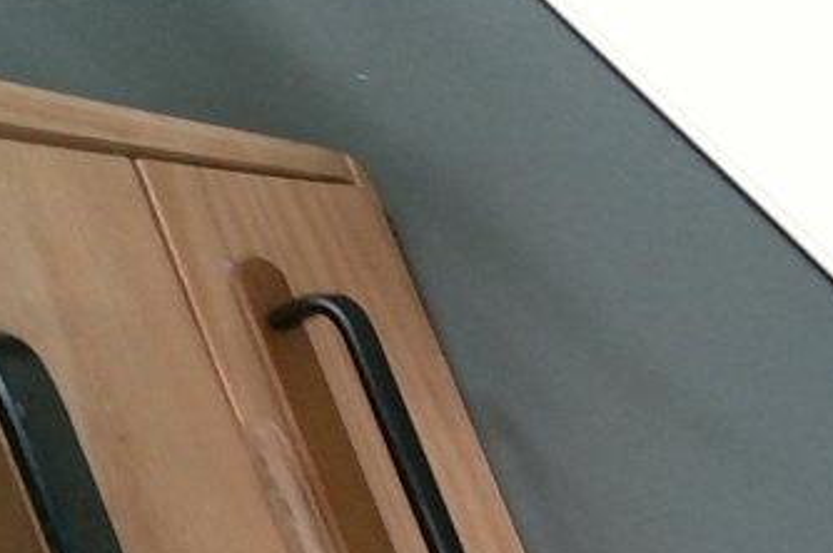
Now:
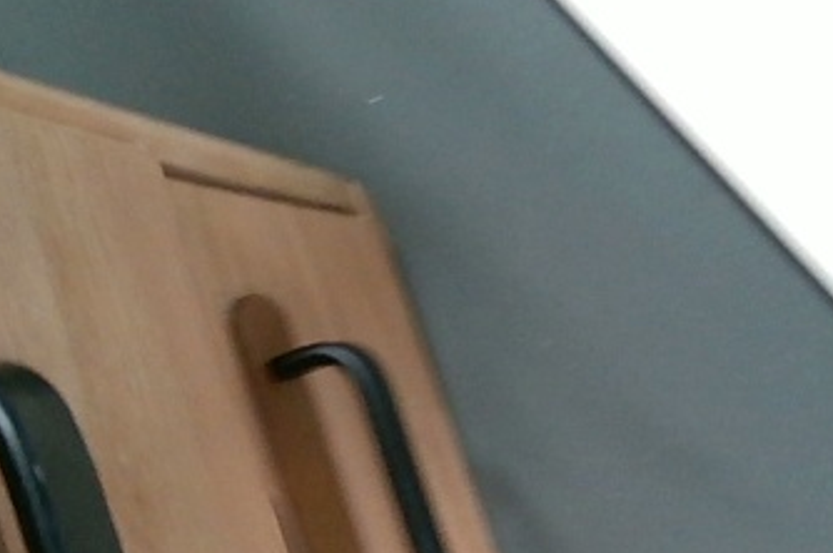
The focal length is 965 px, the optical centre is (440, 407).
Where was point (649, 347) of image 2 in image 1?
[620, 285]
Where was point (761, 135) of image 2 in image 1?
[708, 83]
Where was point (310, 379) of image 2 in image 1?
[308, 328]
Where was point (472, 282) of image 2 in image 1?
[459, 237]
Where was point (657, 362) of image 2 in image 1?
[627, 298]
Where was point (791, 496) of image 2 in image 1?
[755, 412]
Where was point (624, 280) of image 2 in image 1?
[594, 225]
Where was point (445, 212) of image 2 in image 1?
[430, 175]
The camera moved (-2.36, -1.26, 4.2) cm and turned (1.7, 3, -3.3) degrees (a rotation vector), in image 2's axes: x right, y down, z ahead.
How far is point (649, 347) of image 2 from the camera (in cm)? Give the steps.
In image 1: (620, 285)
Lens distortion: small
With the camera's turn undone = (620, 285) rotated by (-1.7, -3, 3.3) degrees = (574, 324)
Shift in x = 574 - 649 = -75 px
Pixels from centre = 574 - 440 = 134 px
Depth = (focal length × move right - pixels from centre × move ahead) / shift = (965 × (-2.36) - 134 × 4.2) / (-75) = (-2277.4 - 562.8) / (-75) = -2840.2 / (-75) = 37.9 cm
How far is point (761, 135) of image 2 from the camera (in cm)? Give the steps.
In image 1: (708, 83)
Lens distortion: small
With the camera's turn undone = (708, 83) rotated by (-1.7, -3, 3.3) degrees = (669, 133)
Shift in x = 669 - 761 = -92 px
Pixels from centre = 669 - 440 = 229 px
Depth = (focal length × move right - pixels from centre × move ahead) / shift = (965 × (-2.36) - 229 × 4.2) / (-92) = (-2277.4 - 961.8) / (-92) = -3239.2 / (-92) = 35.2 cm
